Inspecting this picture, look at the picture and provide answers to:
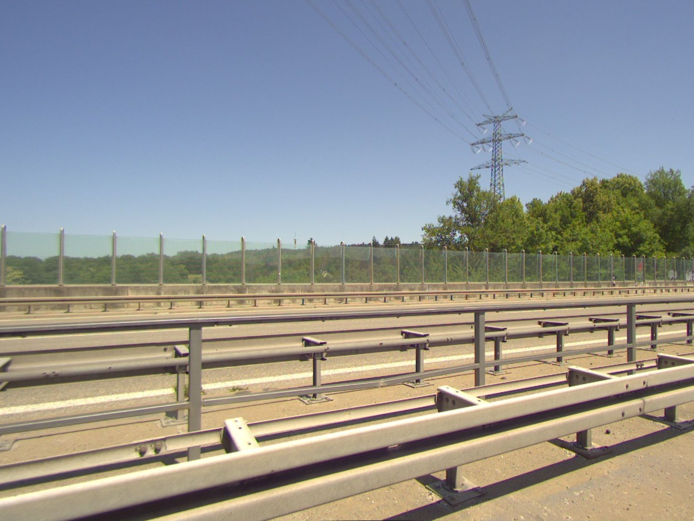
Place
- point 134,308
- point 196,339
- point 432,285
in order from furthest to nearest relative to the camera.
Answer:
point 432,285
point 134,308
point 196,339

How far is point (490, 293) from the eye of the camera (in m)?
31.6

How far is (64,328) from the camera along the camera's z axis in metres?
12.9

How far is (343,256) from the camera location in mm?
26280

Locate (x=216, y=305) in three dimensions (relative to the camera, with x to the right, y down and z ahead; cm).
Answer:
(-649, 214, 2178)

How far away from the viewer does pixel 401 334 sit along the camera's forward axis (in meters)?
5.45

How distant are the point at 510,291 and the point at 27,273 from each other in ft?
97.8

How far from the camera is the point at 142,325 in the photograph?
13.1m

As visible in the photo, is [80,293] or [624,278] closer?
[80,293]

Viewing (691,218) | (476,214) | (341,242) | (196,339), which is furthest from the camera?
(476,214)

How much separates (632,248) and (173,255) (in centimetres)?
4786

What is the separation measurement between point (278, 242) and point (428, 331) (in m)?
19.5

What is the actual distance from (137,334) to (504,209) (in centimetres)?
6338

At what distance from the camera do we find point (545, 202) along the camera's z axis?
67947mm

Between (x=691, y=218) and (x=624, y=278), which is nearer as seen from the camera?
(x=624, y=278)

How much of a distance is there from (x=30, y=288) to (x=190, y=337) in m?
13.2

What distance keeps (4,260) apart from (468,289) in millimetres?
25167

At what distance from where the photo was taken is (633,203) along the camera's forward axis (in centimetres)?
5009

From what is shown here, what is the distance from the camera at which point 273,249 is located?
24.4m

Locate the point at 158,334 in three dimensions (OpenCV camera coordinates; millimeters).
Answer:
(-4693, 1782, 10994)

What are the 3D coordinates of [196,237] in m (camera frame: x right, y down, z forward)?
(-7.70, -1.15, 22.54)

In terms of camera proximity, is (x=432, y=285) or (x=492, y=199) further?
(x=492, y=199)

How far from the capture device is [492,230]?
56.1 metres
